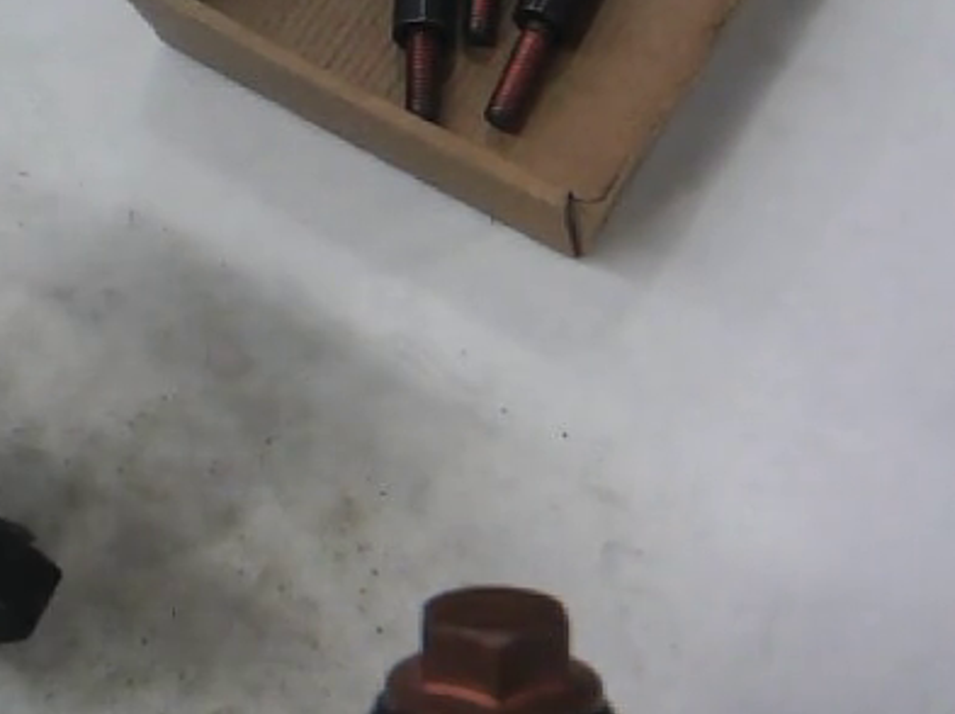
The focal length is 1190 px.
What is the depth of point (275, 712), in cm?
31.8
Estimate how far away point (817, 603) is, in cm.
31.0
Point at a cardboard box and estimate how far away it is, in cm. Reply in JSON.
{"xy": [273, 1], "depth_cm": 36.5}
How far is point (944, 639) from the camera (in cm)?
30.4
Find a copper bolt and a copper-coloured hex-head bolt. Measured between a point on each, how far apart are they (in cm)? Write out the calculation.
Copper bolt: at (521, 86), depth ≈ 34.0 cm
Copper-coloured hex-head bolt: at (494, 671), depth ≈ 10.1 cm
Offset across the image ≈ 12.2 cm
Depth offset = 34.0 - 10.1 = 23.9 cm
Straight-line distance = sqrt(offset across the image^2 + depth offset^2) = sqrt(12.2^2 + 23.9^2) = 26.8 cm
